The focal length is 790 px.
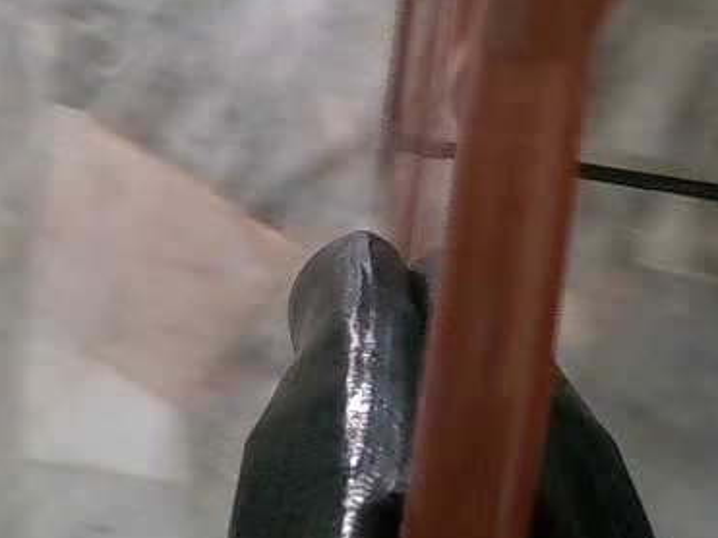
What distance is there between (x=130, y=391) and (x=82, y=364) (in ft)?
0.190

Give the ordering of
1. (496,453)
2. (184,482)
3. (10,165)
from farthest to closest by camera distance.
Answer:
(10,165)
(184,482)
(496,453)

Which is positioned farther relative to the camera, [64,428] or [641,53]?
[641,53]

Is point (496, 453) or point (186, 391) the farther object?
point (186, 391)

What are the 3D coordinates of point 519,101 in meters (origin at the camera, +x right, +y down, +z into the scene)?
(0.016, -0.016, 0.077)

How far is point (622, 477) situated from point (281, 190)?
749 millimetres

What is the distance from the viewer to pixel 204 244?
80.0 cm

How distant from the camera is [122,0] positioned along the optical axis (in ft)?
2.970

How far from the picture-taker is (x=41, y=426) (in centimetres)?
74.5

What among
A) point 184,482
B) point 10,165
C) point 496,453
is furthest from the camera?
point 10,165

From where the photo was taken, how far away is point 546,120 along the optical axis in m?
0.078

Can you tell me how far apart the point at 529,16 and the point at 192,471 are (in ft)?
2.308

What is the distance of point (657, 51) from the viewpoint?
2.934 ft

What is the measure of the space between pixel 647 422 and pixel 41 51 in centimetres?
75.8

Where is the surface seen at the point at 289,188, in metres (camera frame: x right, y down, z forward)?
(-0.074, -0.084, 0.820)

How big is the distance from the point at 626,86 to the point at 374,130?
0.289 m

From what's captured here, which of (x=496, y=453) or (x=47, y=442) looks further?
(x=47, y=442)

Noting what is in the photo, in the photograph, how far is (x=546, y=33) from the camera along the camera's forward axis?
0.077 metres

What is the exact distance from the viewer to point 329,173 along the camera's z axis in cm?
82.6

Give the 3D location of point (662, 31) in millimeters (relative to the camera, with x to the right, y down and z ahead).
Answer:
(348, -272, 902)

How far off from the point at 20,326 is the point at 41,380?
6.3 cm

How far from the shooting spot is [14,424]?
748 mm

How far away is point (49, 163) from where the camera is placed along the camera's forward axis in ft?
2.746
